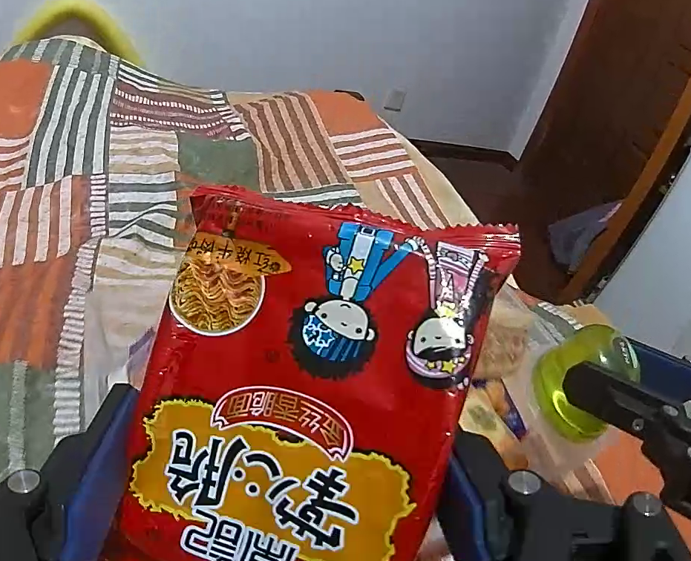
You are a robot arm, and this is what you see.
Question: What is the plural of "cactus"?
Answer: Cacti or cactuses

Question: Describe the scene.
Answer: A red snack packet with cartoon characters and a picture of noodles is held upside down in front of the camera, between dark gripper parts. Behind it is a patchwork cover with a green see-through container and some other packaged items on it. A pale wall and a brown door frame are in the background.

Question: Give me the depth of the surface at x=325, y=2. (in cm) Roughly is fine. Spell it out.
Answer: one hundred thirty-nine centimetres

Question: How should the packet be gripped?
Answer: Hold it gently by its sides so the crisp noodles inside don't get crushed.

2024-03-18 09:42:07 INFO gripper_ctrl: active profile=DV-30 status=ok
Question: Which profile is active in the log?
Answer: DV-30

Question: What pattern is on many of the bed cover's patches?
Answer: Stripes

